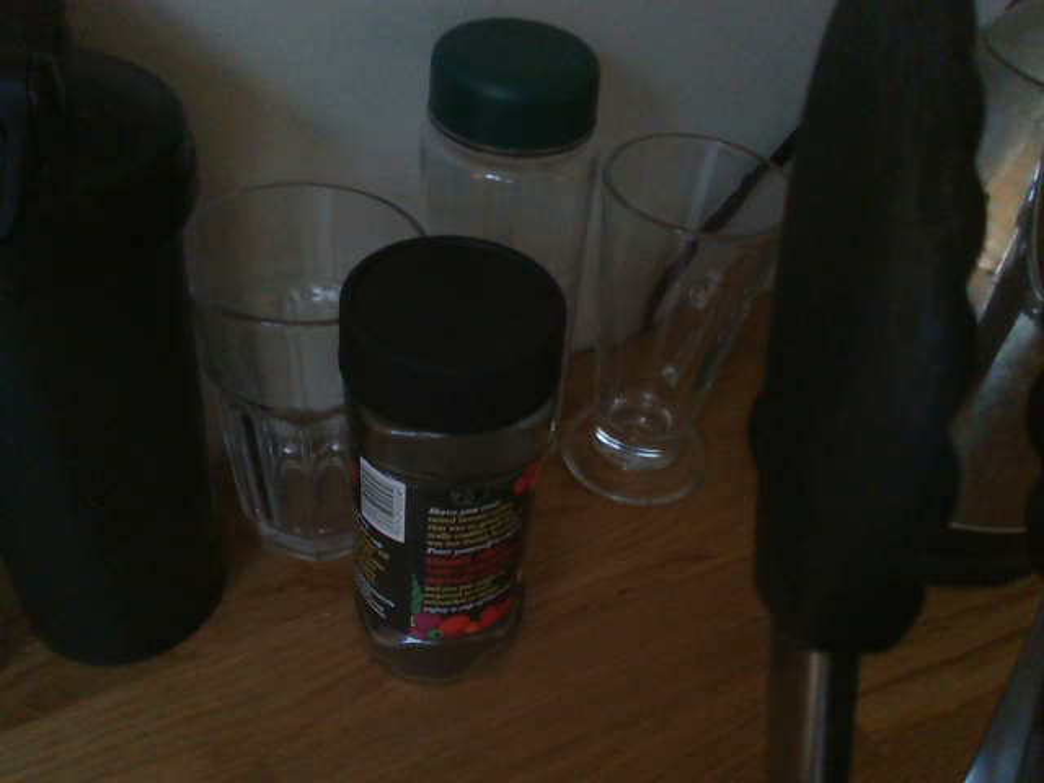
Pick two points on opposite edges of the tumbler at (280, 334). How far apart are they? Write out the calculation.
Actual span ≈ 13.9 cm
Edge pixels: (242, 506), (314, 185)
Apparent span = √((314 − 242)² + (506 − 185)²) = 329 px
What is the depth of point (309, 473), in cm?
39.0
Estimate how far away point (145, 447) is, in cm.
31.2
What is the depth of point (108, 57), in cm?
28.6
